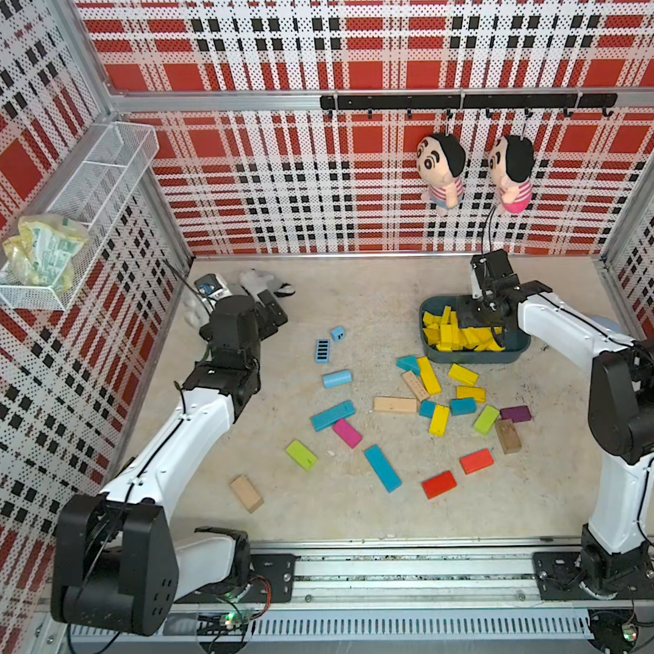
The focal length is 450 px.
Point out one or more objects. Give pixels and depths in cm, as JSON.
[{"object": "black hook rail", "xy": [329, 104], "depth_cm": 89.7}, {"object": "blue-shirt hanging plush doll", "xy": [440, 158], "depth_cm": 92.4}, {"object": "yellow-green packet in basket", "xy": [43, 249], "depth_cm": 63.7}]
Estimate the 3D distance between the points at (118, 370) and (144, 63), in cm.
63.1
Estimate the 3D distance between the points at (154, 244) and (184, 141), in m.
0.280
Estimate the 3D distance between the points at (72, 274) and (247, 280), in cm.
41.1
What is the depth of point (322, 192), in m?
1.131
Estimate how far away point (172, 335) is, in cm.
109.1
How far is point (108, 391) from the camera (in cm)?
93.4
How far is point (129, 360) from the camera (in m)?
1.010
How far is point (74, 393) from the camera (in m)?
0.828
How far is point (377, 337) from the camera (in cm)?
106.7
